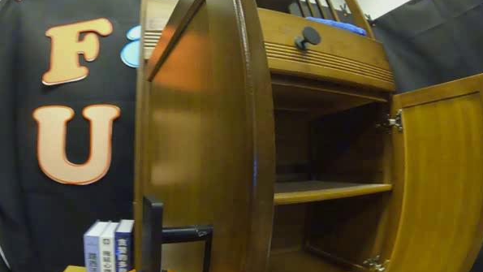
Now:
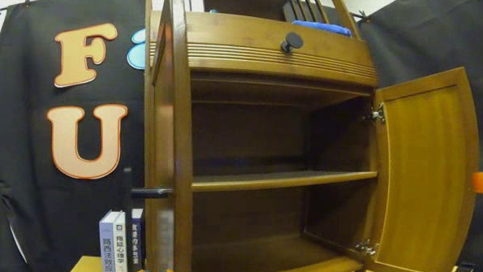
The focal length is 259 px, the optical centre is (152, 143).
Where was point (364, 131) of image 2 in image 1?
[378, 139]
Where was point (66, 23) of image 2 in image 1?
[58, 17]
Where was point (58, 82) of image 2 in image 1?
[46, 79]
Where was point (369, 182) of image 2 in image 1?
[383, 195]
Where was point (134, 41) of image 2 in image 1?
[129, 38]
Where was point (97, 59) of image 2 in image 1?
[89, 56]
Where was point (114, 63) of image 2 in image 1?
[107, 61]
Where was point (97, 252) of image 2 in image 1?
[82, 265]
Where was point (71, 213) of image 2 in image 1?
[57, 219]
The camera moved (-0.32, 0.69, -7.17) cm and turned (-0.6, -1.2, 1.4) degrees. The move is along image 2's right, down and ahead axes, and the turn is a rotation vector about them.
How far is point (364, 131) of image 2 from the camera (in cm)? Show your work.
In image 1: (378, 139)
Lens distortion: too large to triangulate
Depth ≈ 48.9 cm
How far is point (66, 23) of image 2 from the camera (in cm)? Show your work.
In image 1: (58, 17)
Lens distortion: too large to triangulate
Depth ≈ 96.8 cm
